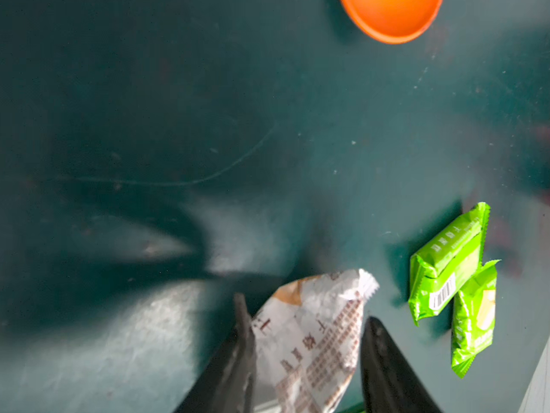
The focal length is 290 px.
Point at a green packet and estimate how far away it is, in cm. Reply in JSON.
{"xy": [445, 262], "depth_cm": 18.0}
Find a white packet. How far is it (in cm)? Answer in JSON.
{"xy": [307, 323], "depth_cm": 10.8}
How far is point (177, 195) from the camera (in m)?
0.090
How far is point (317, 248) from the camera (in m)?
0.132
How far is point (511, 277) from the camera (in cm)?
32.6
